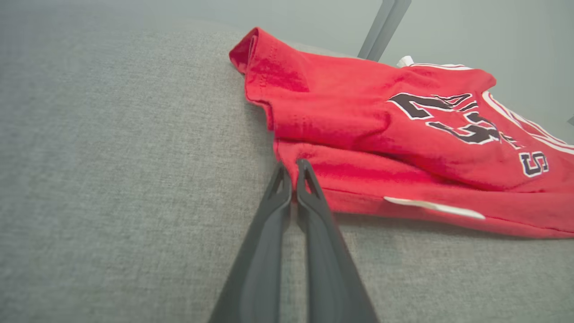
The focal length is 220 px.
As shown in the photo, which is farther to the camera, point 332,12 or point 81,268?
point 332,12

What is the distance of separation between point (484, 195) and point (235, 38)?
28.6cm

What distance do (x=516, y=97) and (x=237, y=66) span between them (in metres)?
1.048

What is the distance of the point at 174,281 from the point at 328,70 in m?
0.226

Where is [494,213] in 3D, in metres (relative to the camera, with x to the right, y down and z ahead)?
(0.144, 0.042, 0.145)

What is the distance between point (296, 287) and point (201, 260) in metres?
0.046

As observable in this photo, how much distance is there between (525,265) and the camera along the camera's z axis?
0.138m

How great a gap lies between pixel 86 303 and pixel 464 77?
43.2cm

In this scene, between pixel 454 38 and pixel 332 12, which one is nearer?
pixel 332 12

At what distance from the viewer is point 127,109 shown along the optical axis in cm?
14.5

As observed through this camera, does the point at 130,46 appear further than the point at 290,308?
Yes

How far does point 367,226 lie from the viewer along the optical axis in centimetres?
12.9

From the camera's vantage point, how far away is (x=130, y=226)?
0.101 m

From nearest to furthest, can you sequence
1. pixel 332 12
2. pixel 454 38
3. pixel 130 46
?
pixel 130 46 < pixel 332 12 < pixel 454 38

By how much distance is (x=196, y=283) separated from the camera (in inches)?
3.69

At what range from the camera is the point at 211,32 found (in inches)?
10.21

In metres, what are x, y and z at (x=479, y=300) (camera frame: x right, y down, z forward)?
(0.109, 0.084, 0.117)

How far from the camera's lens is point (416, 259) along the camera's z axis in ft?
0.405

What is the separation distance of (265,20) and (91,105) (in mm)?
506

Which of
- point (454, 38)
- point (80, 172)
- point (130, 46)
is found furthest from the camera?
point (454, 38)

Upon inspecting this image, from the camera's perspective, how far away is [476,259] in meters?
0.133

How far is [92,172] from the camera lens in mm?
113

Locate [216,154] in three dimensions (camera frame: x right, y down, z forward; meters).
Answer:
(-0.044, 0.001, 0.137)
